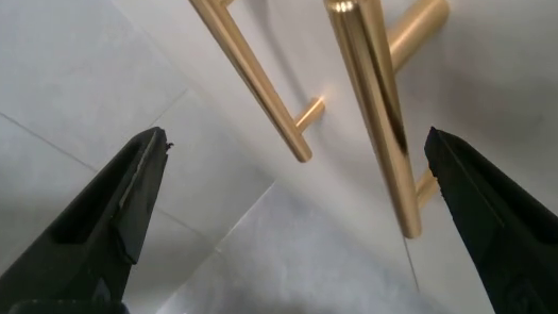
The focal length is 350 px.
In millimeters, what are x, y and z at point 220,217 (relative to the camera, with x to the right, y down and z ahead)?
(-144, 149, 856)

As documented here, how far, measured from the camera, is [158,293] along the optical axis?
86.7 cm

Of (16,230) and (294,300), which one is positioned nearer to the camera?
(16,230)

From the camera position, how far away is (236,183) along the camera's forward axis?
0.83 meters

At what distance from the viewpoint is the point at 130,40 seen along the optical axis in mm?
527

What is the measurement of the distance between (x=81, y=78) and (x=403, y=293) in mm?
681

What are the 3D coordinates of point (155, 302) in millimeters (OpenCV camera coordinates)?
(-316, 373, 890)

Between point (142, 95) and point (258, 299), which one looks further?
point (258, 299)

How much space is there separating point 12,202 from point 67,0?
0.32m

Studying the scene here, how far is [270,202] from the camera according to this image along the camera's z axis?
89.9 cm

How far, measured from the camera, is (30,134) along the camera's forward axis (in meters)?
0.50

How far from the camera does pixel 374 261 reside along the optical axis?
72.7 cm

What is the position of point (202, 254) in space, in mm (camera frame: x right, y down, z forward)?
(-196, 250, 889)

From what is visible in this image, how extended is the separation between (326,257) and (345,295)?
3.46 inches

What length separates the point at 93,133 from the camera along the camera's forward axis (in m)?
0.56

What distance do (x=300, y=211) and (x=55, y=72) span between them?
58.2cm

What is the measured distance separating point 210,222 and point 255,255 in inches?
5.38

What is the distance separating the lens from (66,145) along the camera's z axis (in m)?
0.54

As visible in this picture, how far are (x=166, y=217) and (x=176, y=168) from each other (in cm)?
12.4

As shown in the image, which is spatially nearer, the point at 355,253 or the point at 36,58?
the point at 36,58

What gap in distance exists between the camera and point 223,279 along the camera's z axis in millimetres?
877
